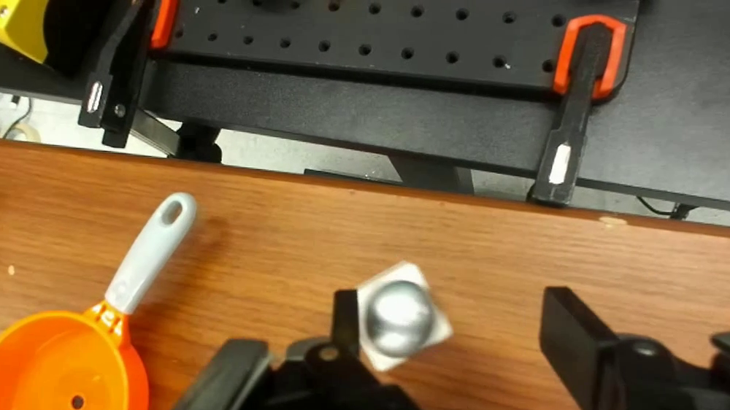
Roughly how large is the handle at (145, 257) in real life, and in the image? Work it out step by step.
Physical size ≈ 6.5 cm
Edges: (113, 306), (188, 195)
Size in the image = sqrt((188 - 113)^2 + (306 - 195)^2) = 134 px
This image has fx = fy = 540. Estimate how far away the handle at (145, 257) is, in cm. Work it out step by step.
Depth = focal length * physical size / size in the image = 540 * 6.5 / 134 = 26.2 cm
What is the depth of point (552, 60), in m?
0.280
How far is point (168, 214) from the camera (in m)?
0.259
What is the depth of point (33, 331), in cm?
27.7
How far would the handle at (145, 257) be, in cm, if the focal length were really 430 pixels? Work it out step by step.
Depth = focal length * physical size / size in the image = 430 * 6.5 / 134 = 20.9 cm
